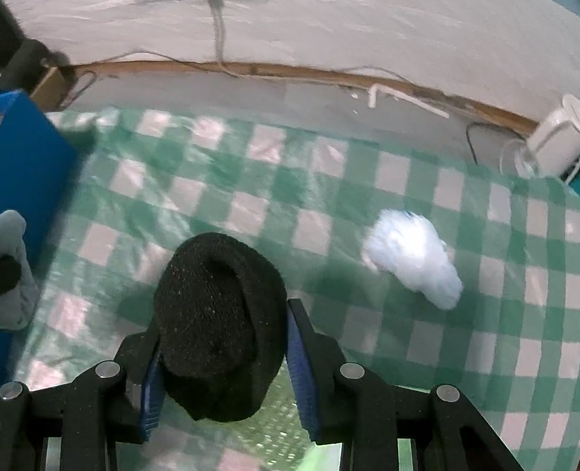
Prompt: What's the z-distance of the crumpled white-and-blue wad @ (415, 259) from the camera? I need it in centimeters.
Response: Roughly 23.8 centimeters from the viewpoint.

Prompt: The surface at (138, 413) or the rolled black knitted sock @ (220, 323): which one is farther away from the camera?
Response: The rolled black knitted sock @ (220, 323) is further.

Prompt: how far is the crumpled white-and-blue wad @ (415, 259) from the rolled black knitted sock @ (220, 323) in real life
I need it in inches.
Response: Around 7.2 inches, point to point.

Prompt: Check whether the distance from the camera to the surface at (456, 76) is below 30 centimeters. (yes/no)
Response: no

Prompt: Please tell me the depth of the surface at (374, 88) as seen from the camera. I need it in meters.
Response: About 0.810 meters from the camera.

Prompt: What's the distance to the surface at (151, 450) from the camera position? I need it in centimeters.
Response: 20.7 centimeters, roughly.

